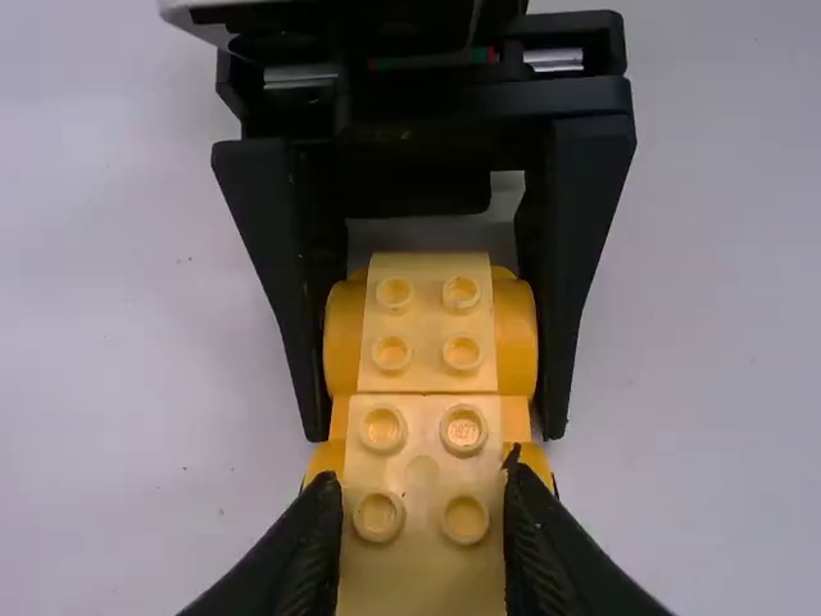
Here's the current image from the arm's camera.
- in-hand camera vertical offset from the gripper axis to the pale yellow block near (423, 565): 1.1 centimetres down
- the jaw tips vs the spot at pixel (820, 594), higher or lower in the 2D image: higher
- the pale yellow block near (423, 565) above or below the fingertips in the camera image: below
